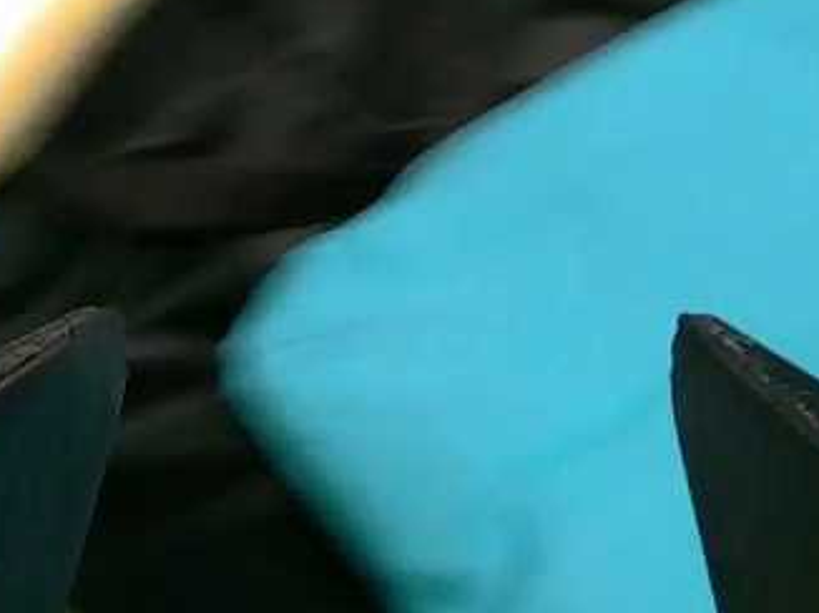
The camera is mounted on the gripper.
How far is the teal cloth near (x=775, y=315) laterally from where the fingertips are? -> 128 mm right.
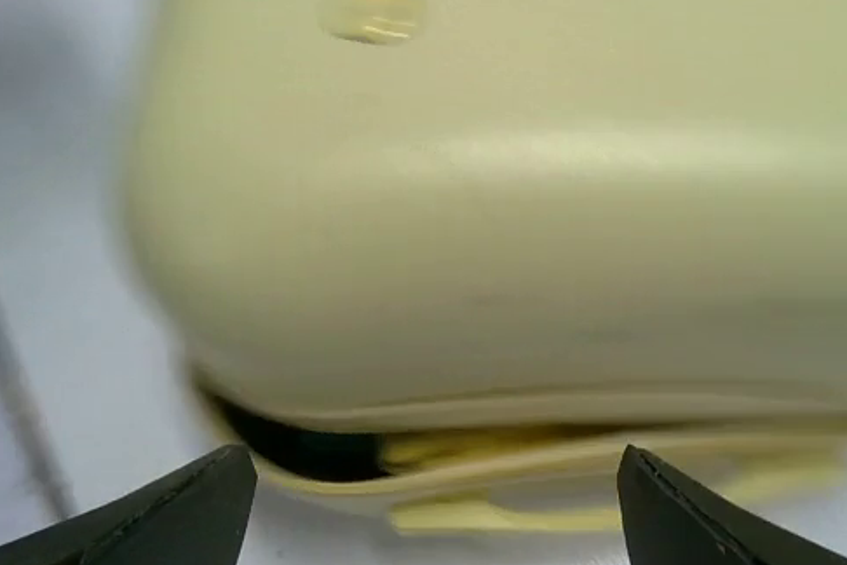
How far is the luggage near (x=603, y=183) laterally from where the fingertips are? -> 49 mm right.
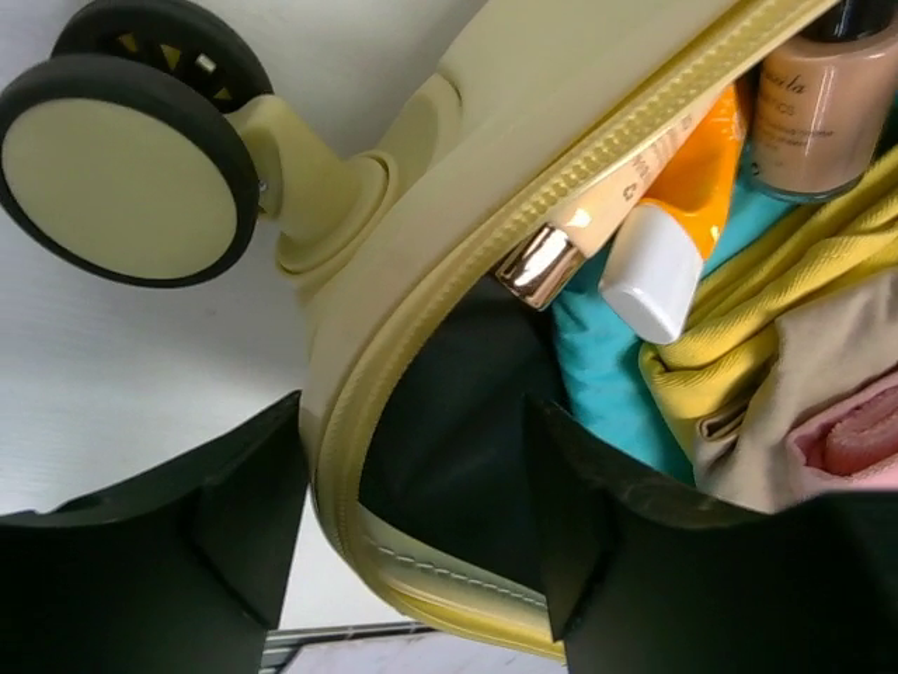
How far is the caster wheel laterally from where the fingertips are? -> 58 mm left.
